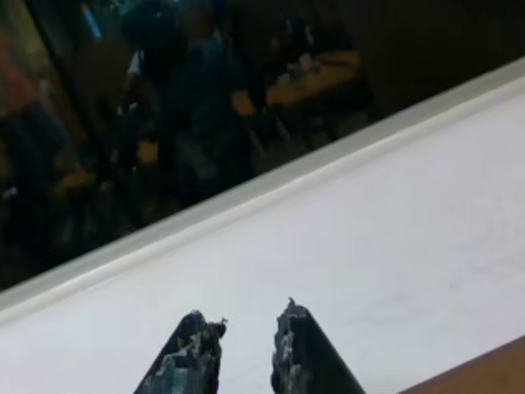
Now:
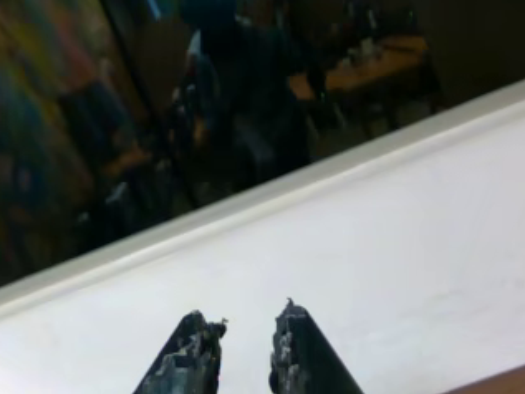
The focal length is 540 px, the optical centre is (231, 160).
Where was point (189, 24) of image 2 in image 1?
[130, 43]
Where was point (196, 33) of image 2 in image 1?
[136, 53]
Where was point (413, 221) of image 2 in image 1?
[354, 230]
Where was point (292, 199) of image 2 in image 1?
[236, 214]
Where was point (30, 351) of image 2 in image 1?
out of view
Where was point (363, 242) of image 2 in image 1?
[307, 253]
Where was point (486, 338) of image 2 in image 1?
[427, 339]
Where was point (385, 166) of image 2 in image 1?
[325, 178]
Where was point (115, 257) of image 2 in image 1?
[59, 282]
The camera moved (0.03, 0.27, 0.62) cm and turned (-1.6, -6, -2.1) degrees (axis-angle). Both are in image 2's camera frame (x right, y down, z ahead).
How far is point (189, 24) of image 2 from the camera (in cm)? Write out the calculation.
In image 1: (130, 43)
Lens distortion: small
Without the rotation = (130, 43) rotated by (1.6, 6, 2.1) degrees = (192, 26)
Parallax in x = 192 - 189 = 3 px, too small to triangulate
Depth ≈ 77.7 cm
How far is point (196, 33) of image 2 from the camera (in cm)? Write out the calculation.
In image 1: (136, 53)
Lens distortion: small
Without the rotation = (136, 53) rotated by (1.6, 6, 2.1) degrees = (197, 36)
Parallax in y = 36 - 33 = 3 px, too small to triangulate
Depth ≈ 78.0 cm
